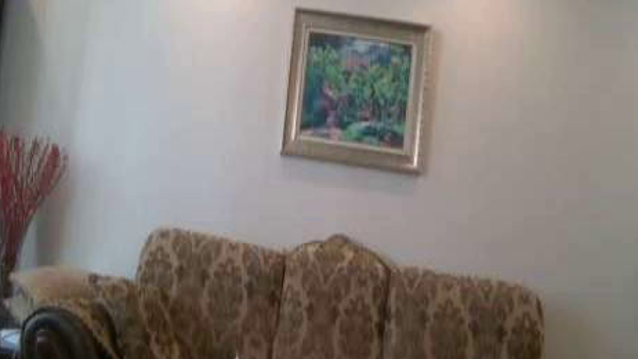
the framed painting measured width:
2.6 feet
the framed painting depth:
8.5 feet
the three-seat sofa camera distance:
7.2 feet
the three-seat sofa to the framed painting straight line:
3.4 feet
